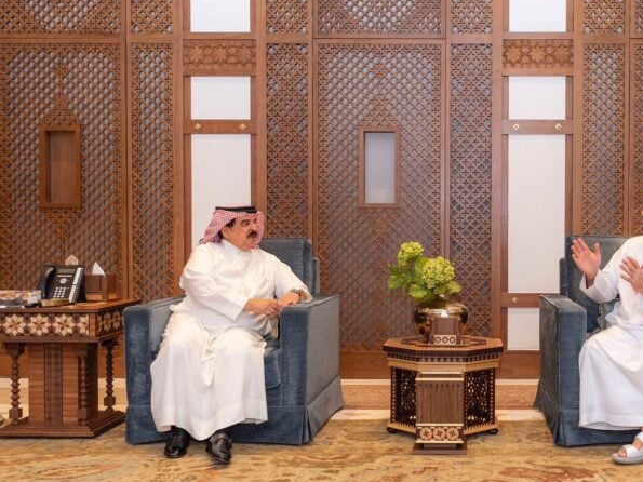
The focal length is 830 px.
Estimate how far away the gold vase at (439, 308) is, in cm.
408.2
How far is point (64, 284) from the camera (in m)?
4.191
